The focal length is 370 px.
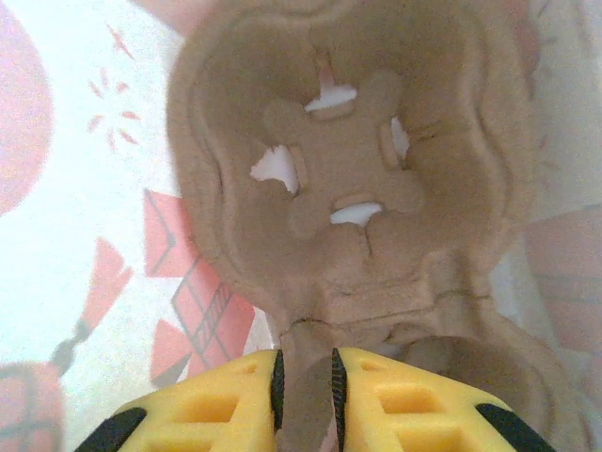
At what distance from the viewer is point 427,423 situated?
5.8cm

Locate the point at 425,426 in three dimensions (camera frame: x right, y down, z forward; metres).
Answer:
(0.019, 0.032, 0.058)

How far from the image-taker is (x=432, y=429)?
0.06 metres

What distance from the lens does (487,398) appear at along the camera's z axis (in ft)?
0.21

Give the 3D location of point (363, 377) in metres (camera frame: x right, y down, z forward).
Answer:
(0.012, 0.030, 0.073)

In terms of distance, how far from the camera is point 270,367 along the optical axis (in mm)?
78

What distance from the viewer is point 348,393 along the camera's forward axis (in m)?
0.07

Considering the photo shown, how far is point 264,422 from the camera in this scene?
0.199ft

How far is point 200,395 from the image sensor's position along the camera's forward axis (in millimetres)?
69

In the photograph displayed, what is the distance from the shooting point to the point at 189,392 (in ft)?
0.23

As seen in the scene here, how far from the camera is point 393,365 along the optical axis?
0.08m

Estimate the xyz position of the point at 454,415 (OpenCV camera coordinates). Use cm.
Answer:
(2.5, 3.1, 5.9)
